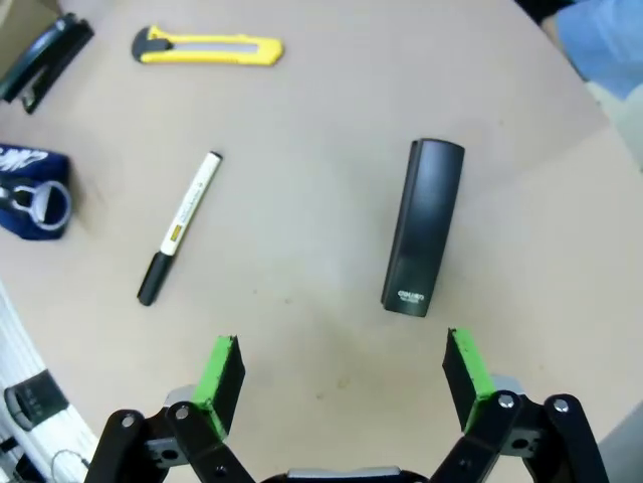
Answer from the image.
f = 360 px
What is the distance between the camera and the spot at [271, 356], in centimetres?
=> 27.6 centimetres
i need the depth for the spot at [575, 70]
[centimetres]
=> 22.8 centimetres
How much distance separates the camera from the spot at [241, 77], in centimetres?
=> 26.4 centimetres
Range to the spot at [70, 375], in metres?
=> 0.313 metres
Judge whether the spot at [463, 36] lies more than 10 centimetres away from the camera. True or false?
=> True
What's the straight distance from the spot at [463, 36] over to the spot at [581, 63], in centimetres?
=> 10.4 centimetres
